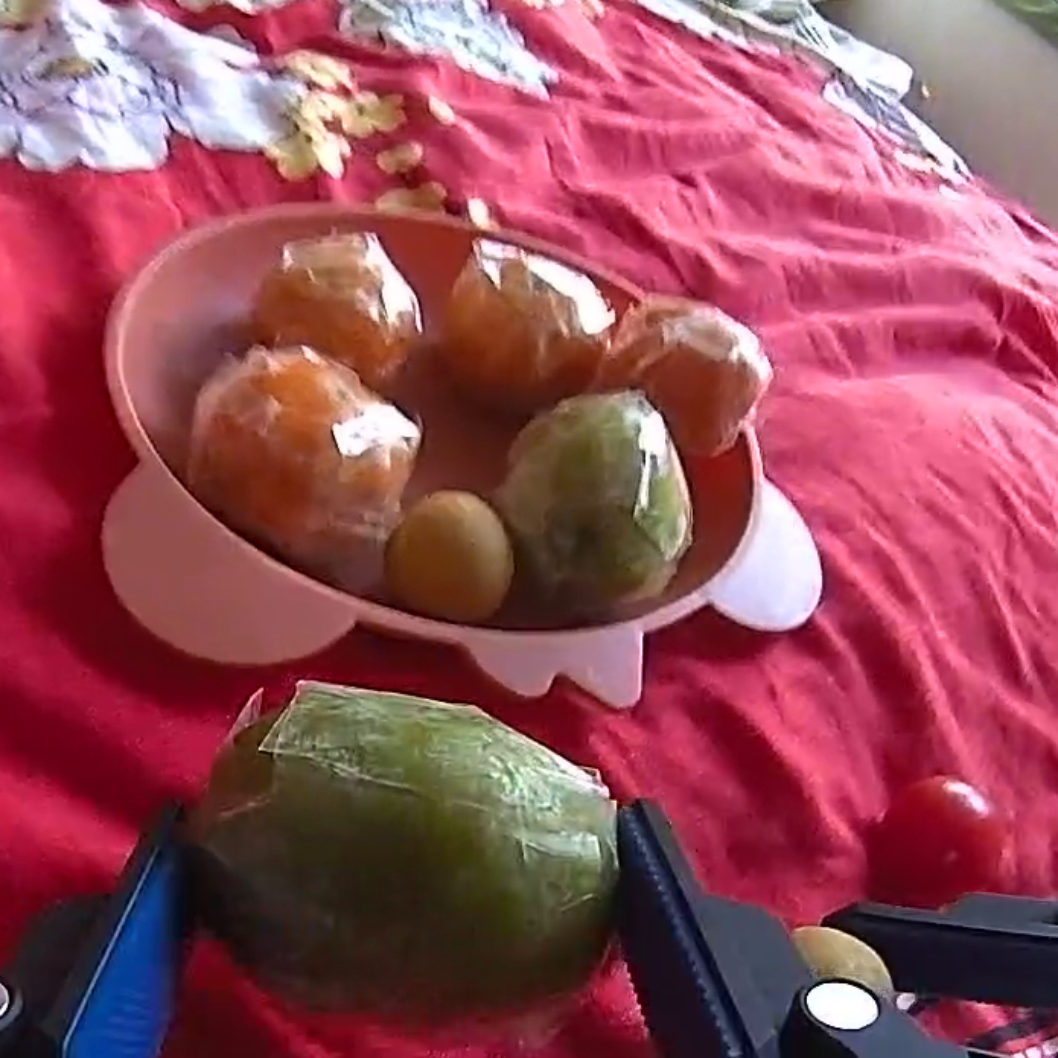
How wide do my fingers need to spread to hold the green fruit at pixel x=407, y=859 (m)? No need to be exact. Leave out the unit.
0.05

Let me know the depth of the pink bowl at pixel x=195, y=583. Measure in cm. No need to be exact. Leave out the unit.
16

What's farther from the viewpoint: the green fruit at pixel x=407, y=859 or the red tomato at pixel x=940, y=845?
red tomato

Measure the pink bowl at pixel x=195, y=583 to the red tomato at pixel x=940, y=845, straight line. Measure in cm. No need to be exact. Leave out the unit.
16

